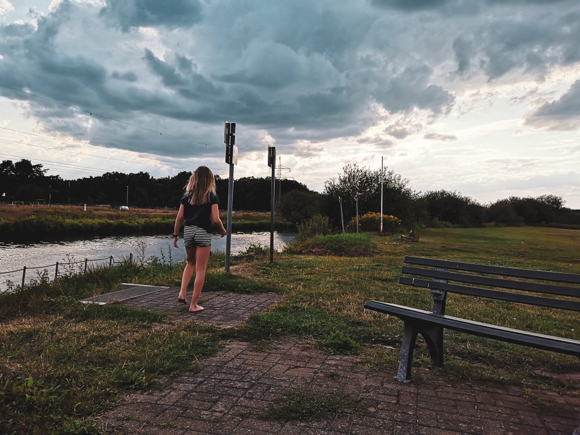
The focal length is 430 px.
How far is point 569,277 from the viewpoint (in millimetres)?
3082

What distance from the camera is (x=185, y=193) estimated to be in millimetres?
5816

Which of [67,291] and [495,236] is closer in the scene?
[67,291]

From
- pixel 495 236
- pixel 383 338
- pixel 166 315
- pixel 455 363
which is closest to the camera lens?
pixel 455 363

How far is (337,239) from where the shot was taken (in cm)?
1664

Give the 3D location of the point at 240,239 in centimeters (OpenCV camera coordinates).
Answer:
(-364, 160, 3177)

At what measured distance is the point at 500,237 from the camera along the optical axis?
28.0m

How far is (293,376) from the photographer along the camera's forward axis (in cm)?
341

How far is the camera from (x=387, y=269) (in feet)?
34.6

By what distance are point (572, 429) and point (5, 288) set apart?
11.9 m

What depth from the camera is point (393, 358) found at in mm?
3840

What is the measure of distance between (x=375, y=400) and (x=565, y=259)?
16.7 meters

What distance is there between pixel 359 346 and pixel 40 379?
8.83ft

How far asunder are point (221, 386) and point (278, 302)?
2.92 metres

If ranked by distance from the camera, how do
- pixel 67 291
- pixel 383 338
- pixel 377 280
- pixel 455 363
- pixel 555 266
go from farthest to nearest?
pixel 555 266 → pixel 377 280 → pixel 67 291 → pixel 383 338 → pixel 455 363

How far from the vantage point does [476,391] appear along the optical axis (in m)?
3.20

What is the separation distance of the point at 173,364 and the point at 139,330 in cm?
126

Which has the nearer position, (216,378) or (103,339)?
(216,378)

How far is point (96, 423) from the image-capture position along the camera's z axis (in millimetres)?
2643

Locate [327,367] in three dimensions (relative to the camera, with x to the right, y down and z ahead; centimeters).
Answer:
(31, 125, 360)

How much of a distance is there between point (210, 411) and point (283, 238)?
32597mm

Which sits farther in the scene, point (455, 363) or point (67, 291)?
point (67, 291)

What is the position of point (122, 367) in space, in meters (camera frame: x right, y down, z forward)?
(-1.36, 1.21, 3.51)
